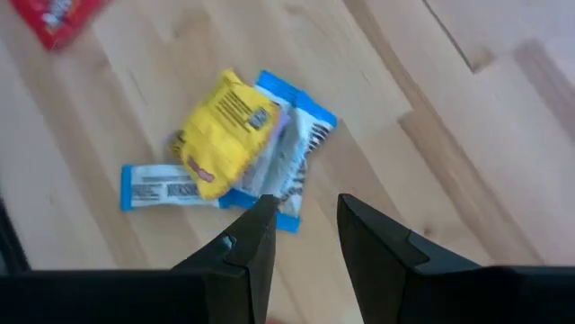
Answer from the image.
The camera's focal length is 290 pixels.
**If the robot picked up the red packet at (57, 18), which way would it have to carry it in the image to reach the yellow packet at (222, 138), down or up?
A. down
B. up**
A

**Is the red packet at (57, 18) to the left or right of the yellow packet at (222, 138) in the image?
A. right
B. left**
B

